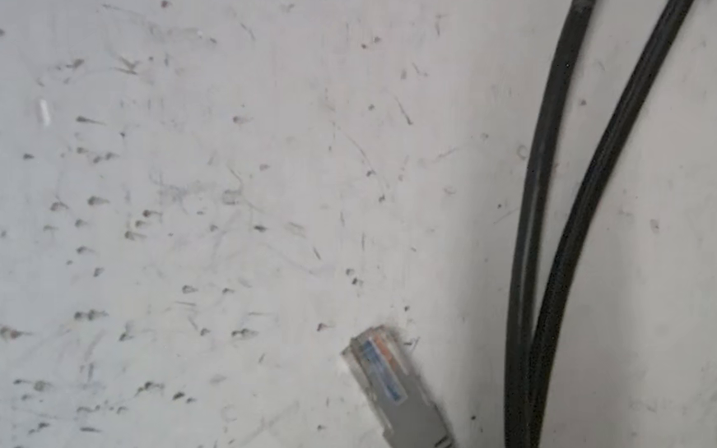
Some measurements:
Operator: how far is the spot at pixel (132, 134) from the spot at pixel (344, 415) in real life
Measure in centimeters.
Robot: 7.3 centimeters
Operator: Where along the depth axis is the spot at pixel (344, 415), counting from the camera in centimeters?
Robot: 13.0 centimeters
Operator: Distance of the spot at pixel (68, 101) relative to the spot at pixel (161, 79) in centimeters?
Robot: 1.8 centimeters
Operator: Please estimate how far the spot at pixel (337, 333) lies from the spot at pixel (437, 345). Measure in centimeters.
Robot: 2.6 centimeters
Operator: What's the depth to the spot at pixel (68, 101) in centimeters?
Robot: 12.9 centimeters
